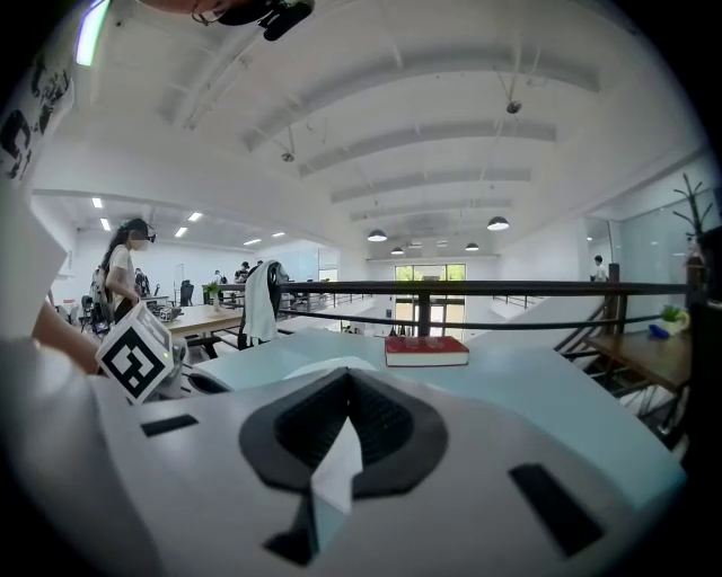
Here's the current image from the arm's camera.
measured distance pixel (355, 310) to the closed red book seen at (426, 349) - 5.59 meters.
